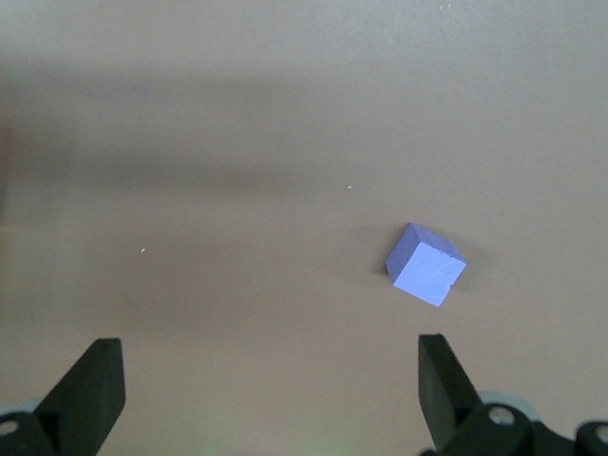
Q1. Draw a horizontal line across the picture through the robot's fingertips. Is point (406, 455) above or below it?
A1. below

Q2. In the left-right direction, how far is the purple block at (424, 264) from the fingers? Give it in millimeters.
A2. right: 142

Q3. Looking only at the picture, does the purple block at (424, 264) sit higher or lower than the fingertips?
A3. higher

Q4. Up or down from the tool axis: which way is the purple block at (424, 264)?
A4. down

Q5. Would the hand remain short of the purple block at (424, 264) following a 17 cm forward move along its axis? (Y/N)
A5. Y

